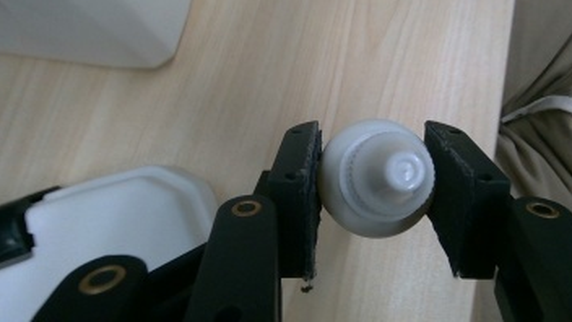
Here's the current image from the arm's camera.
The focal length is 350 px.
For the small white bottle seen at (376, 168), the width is 2.8 centimeters.
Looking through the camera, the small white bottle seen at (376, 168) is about 8.0 centimeters away.
